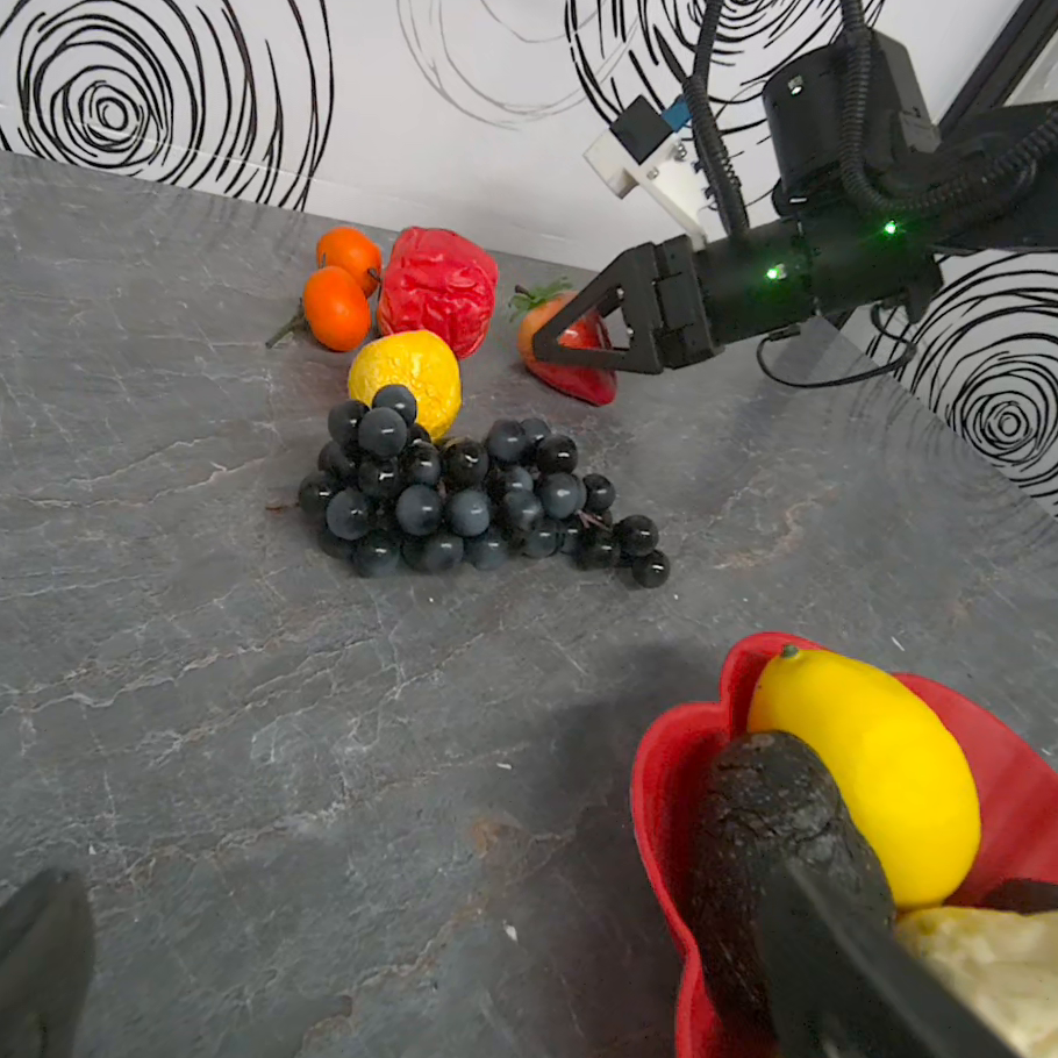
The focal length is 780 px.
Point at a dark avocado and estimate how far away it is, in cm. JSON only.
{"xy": [774, 815], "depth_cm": 22.2}
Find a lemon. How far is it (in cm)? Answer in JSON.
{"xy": [859, 719], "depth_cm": 25.5}
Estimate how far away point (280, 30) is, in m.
0.541
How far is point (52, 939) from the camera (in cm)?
8.5
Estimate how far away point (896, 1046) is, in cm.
6.9
